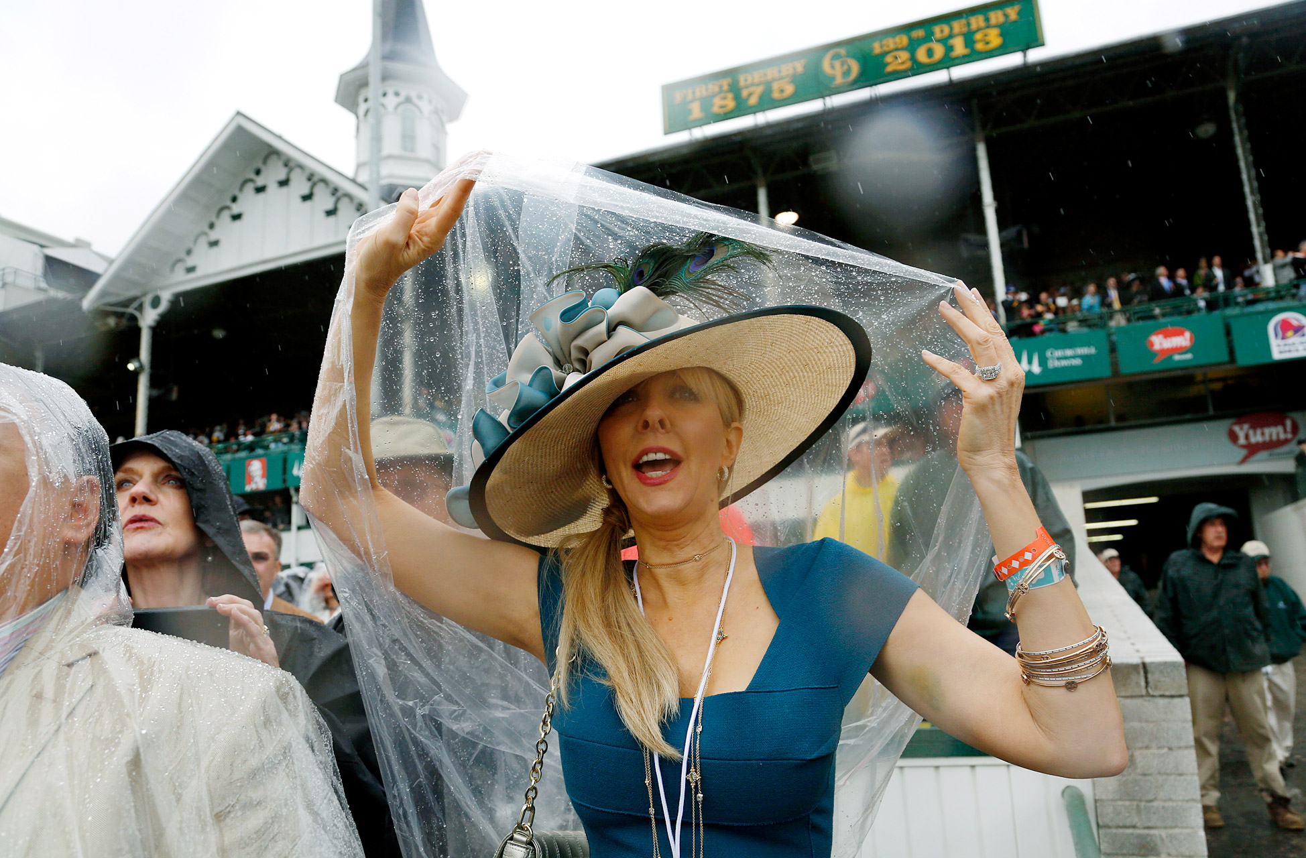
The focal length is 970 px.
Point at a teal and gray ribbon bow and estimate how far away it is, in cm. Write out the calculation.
Position in the image: (563, 362)
Edges: (446, 498), (647, 289)
Size in the image = √((647 − 446)² + (498 − 289)²) = 290 px
Real size ≈ 30.9 cm
Depth = focal length × real size / size in the image = 970 × 30.9 / 290 = 103.4 cm
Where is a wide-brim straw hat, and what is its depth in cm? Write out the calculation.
Position in the image: (742, 349)
Edges: (468, 498), (867, 337)
Size in the image = √((867 − 468)² + (498 − 337)²) = 430 px
Real size ≈ 49.3 cm
Depth = focal length × real size / size in the image = 970 × 49.3 / 430 = 111.2 cm
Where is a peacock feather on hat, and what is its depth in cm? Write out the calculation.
Position in the image: (679, 272)
Edges: (549, 282), (768, 264)
Size in the image = √((768 − 549)² + (282 − 264)²) = 220 px
Real size ≈ 25.3 cm
Depth = focal length × real size / size in the image = 970 × 25.3 / 220 = 111.5 cm
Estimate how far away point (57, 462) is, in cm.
87.3
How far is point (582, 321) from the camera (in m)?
1.01
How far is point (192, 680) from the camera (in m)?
0.86
